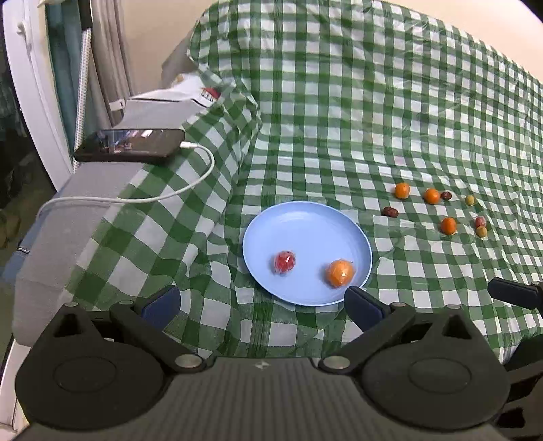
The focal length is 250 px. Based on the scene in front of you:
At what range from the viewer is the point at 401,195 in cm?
48.5

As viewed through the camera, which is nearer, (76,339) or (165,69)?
(76,339)

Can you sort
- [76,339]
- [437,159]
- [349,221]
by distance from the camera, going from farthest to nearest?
[437,159]
[349,221]
[76,339]

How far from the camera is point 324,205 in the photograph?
17.05 inches

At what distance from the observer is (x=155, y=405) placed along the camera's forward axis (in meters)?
0.040

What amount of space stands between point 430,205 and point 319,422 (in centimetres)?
58.1

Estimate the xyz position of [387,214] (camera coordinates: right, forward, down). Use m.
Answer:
(0.245, 0.456, -0.023)

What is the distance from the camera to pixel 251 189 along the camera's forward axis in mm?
490

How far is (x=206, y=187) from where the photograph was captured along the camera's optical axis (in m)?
0.357

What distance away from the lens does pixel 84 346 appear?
5.4 centimetres

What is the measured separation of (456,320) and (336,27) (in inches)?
27.00

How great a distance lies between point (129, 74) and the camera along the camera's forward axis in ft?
2.430

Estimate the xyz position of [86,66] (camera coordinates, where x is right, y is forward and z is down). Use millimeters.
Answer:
(-454, 428, -409)

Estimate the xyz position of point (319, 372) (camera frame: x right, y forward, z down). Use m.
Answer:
(0.014, 0.055, 0.037)

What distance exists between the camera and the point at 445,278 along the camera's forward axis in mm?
349

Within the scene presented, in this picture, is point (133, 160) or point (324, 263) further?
point (324, 263)

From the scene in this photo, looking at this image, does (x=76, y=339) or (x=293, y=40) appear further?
(x=293, y=40)

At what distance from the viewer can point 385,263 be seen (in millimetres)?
380

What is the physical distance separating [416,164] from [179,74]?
0.667 meters

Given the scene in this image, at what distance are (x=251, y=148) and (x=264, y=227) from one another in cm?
24.9

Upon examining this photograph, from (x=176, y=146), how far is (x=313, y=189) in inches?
11.55

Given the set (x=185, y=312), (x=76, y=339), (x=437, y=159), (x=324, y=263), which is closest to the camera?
(x=76, y=339)

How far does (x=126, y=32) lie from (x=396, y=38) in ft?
3.032
